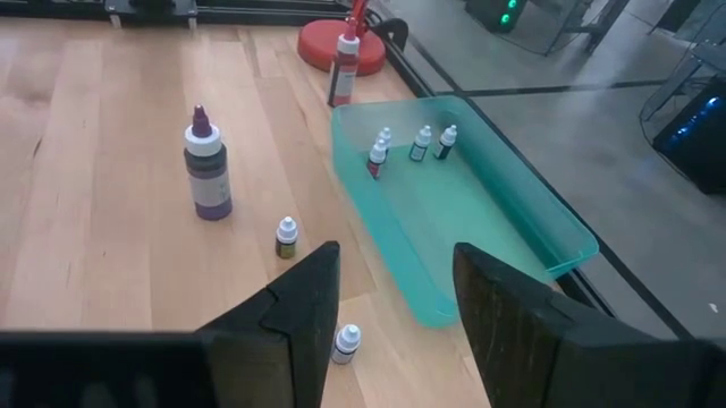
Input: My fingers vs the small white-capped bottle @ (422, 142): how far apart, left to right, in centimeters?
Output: Right: 6.4cm
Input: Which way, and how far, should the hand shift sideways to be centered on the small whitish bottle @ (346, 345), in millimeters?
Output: Left: 22mm
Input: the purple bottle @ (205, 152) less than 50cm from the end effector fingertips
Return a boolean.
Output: True
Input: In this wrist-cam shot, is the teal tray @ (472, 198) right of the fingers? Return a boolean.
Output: True
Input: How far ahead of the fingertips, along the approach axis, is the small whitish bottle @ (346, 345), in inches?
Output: 4.9in
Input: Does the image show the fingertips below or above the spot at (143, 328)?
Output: Above
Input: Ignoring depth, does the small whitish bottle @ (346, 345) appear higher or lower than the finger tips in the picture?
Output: Lower
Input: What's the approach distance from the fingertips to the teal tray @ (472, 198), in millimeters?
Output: 331mm
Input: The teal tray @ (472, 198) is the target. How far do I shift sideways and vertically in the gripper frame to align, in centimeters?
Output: Right: 12.5cm; down: 9.9cm
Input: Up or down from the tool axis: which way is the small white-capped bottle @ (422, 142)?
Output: Down
